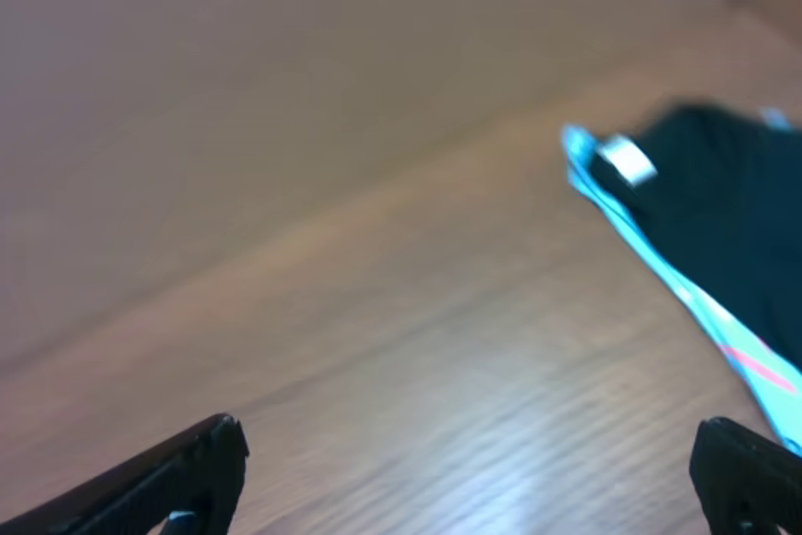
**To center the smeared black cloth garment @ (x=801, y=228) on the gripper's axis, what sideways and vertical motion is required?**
Right 24.7 cm and down 5.1 cm.

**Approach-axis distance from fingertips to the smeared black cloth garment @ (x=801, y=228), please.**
Approximately 26.6 cm.

